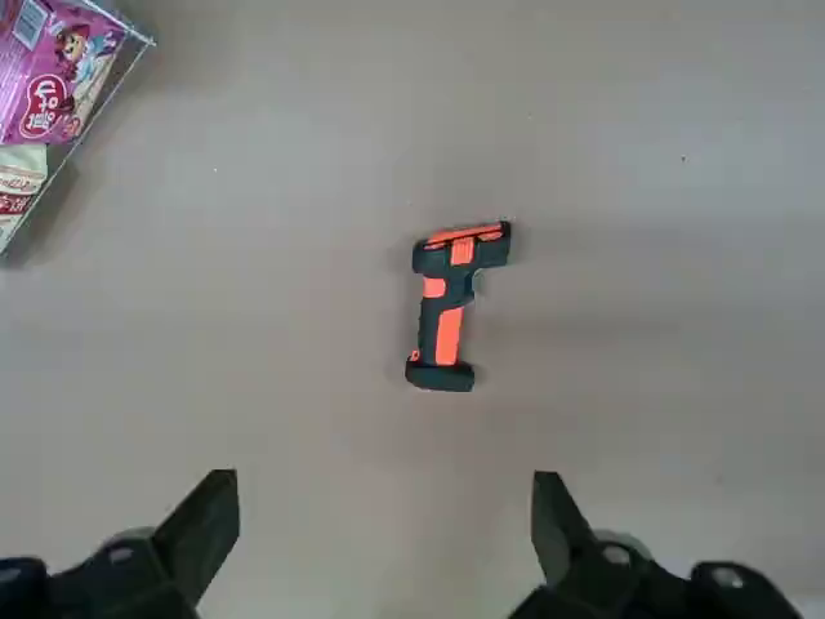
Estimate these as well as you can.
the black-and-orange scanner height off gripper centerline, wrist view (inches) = 0.5 up
